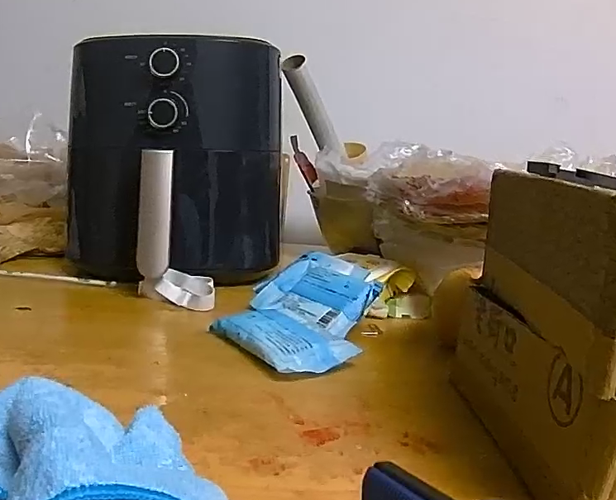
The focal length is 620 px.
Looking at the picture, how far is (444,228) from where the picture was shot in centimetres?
58.1

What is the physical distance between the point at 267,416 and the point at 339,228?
0.49 m

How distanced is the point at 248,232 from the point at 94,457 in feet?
1.68

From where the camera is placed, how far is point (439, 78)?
3.664ft

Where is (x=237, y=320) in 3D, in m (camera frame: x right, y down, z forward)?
(-0.059, 0.059, 0.510)

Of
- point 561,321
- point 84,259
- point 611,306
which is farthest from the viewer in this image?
point 84,259

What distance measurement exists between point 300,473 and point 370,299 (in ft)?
0.82

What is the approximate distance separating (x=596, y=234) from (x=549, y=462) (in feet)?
0.40

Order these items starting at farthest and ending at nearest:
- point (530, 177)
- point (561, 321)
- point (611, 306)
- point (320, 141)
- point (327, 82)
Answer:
point (327, 82)
point (320, 141)
point (530, 177)
point (561, 321)
point (611, 306)

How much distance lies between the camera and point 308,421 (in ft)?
1.24

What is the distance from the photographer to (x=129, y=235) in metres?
0.66

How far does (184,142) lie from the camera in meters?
0.65

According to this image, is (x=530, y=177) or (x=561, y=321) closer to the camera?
(x=561, y=321)

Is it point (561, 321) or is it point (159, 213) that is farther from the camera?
point (159, 213)

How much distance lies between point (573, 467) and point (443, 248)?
34.4cm

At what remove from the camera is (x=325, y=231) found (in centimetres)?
88.2

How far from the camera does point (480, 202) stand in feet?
1.80

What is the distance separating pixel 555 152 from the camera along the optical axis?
0.75 metres

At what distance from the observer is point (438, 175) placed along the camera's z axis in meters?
0.58

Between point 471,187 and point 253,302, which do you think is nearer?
point 471,187

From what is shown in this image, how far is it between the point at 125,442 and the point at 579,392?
226 mm

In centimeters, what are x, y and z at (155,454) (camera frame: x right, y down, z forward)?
(-7.1, 9.7, 27.3)

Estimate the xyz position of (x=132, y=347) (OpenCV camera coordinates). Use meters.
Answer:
(-0.142, 0.079, 0.480)
